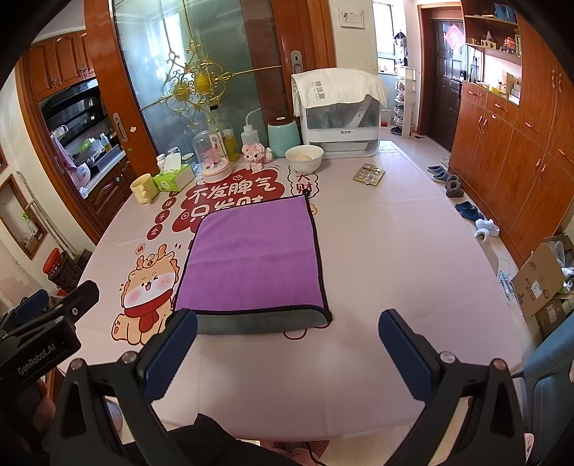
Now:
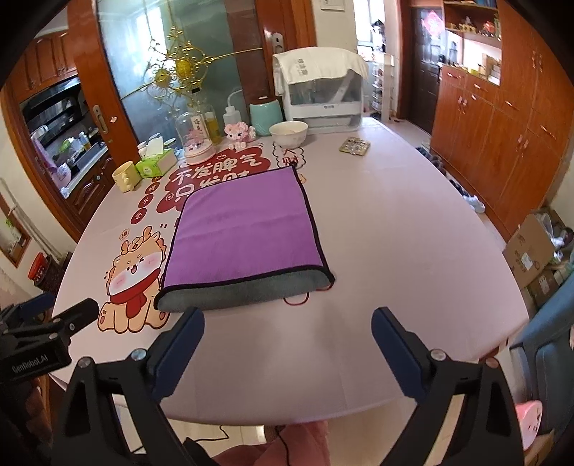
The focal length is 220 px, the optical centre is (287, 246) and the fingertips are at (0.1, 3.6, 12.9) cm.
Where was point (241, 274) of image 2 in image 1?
[247, 306]
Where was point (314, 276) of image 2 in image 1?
[312, 315]
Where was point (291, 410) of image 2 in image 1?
[280, 432]
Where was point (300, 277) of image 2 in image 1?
[299, 315]
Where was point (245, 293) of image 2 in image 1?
[249, 324]
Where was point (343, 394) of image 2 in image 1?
[326, 424]
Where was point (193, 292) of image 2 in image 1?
[202, 317]
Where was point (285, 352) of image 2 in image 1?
[281, 381]
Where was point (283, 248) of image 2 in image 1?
[287, 285]
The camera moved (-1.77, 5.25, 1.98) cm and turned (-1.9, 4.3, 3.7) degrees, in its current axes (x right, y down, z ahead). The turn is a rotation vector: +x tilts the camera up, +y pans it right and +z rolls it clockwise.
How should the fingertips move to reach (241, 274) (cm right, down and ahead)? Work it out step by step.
Match in image 1: (247, 306)
Lens distortion: too large to triangulate
Depth by eye: about 35.3 cm
Right of the camera: about -7.5 cm
Down from the camera: about 4.6 cm
From the fingertips = (right, down, depth) - fingertips = (-7.5, 4.6, 35.3) - (0.1, 3.6, 12.9) = (-7.6, 1.0, 22.4) cm
Is that point where the fingertips would close? no
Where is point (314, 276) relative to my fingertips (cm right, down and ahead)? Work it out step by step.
Match in image 1: (312, 315)
Lens distortion: too large to triangulate
Depth by eye: about 31.9 cm
Right of the camera: about 3.9 cm
Down from the camera: about 4.5 cm
From the fingertips = (right, down, depth) - fingertips = (3.9, 4.5, 31.9) - (0.1, 3.6, 12.9) = (3.8, 0.9, 19.0) cm
Is that point where the fingertips would close? no
